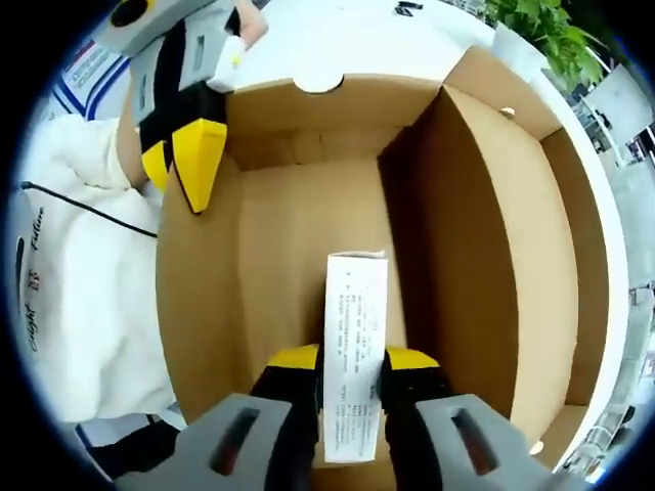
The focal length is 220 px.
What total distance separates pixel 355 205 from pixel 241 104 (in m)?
0.115

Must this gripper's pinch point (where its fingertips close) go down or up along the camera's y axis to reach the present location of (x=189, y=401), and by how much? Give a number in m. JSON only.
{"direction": "down", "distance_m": 0.020}

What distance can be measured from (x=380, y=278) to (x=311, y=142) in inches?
4.49

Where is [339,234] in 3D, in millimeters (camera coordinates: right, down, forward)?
(-4, -11, 165)

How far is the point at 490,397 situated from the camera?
8.1 centimetres

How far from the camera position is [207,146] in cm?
8.3

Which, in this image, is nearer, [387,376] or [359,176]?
[387,376]

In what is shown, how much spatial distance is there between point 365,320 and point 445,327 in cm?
8.2

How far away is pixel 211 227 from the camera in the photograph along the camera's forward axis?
11.7cm

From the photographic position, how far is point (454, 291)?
127 millimetres

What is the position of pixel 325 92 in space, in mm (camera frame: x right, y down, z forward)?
(-11, -94, 104)

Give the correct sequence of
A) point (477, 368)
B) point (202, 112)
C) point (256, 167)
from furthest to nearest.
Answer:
point (256, 167), point (477, 368), point (202, 112)

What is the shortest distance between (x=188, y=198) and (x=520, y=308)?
17.5 cm

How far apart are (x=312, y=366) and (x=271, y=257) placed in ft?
0.322

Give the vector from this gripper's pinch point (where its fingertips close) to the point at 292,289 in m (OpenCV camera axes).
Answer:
(-0.050, -0.025, 0.027)

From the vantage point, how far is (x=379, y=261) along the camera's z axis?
0.317ft

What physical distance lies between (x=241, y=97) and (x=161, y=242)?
0.297 ft

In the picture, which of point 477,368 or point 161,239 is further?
point 477,368

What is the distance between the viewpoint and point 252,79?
0.082 metres

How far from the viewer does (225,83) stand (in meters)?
0.076

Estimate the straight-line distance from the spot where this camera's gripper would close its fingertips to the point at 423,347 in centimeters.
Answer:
6.2

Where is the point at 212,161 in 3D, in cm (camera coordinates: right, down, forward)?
(-7.0, -4.7, 9.2)

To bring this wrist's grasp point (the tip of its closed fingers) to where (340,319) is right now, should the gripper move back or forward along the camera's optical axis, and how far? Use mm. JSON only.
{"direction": "back", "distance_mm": 37}

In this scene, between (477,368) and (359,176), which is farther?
(359,176)

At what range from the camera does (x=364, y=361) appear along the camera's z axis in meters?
0.087

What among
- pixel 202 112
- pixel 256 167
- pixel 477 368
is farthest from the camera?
pixel 256 167

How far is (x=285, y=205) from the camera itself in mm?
167
